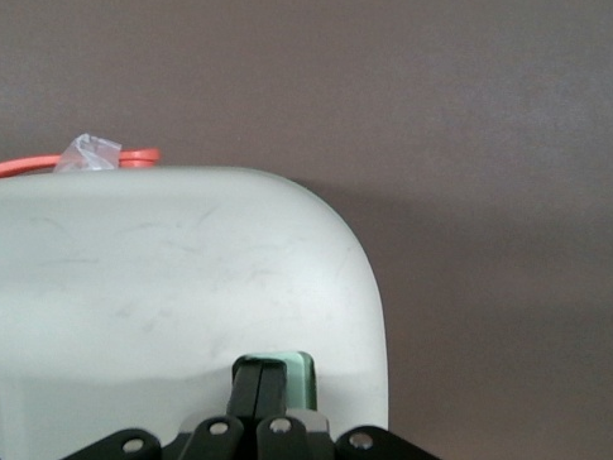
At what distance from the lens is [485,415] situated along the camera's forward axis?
13.95 inches

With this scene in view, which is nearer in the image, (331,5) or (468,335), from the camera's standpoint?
(331,5)

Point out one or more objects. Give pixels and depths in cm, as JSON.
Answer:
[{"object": "small pale green button", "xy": [295, 378], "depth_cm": 15.6}]

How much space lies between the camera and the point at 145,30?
0.319 metres

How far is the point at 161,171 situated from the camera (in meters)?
0.166

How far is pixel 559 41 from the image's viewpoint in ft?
1.054

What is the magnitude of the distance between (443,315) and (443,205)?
77 mm

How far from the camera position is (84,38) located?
0.320 meters

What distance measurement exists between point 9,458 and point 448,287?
27.1 cm

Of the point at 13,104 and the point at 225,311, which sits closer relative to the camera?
the point at 225,311

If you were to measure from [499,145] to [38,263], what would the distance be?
0.289 m

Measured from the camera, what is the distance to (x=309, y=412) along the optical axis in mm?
130

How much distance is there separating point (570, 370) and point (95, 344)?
32.8cm

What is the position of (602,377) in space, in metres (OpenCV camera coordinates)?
(0.210, 0.104, 0.351)

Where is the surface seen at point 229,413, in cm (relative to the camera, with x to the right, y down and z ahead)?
(-1.9, 4.5, 12.2)

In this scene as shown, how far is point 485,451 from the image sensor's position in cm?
35.8

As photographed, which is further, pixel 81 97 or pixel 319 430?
pixel 81 97

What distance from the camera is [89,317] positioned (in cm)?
15.2
